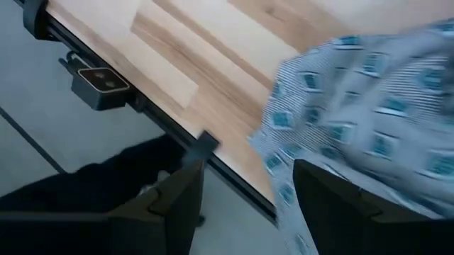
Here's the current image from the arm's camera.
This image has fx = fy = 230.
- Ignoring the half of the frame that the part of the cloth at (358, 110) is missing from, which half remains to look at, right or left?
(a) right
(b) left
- (a)
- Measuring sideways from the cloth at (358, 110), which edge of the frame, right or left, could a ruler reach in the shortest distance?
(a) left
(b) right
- (b)
